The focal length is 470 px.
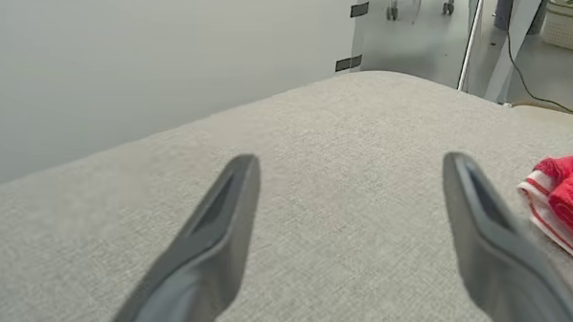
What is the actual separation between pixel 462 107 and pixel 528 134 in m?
0.078

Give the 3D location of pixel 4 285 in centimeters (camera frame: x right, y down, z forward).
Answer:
(-14.4, 6.4, 25.4)

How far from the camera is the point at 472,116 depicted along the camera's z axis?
1.568 feet

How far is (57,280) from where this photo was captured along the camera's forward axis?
0.258 m

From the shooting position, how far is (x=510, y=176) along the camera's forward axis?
37.1cm

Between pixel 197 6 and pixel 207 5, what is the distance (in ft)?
0.044

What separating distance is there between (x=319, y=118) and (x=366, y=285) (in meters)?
0.224

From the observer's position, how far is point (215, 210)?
91 millimetres

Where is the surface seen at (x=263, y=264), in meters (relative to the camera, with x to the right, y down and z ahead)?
(-0.012, 0.058, 0.272)

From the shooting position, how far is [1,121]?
531 millimetres

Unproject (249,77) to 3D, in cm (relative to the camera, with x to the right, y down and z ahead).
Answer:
(-5.4, -12.7, 70.9)

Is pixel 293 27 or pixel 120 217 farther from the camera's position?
pixel 293 27

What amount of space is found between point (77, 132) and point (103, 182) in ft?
0.906

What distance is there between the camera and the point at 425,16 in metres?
2.382

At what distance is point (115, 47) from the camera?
56.6 cm

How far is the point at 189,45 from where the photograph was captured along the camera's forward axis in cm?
62.4

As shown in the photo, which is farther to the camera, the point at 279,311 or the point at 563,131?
the point at 563,131

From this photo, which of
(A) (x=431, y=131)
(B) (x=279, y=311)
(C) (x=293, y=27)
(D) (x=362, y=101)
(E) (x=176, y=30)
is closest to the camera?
(B) (x=279, y=311)

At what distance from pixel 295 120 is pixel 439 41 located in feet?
5.922

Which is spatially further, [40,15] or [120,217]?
[40,15]

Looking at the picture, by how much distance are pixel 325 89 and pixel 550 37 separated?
202.8 cm

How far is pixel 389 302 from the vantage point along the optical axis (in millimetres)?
253

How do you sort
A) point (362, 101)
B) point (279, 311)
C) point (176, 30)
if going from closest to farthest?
point (279, 311)
point (362, 101)
point (176, 30)
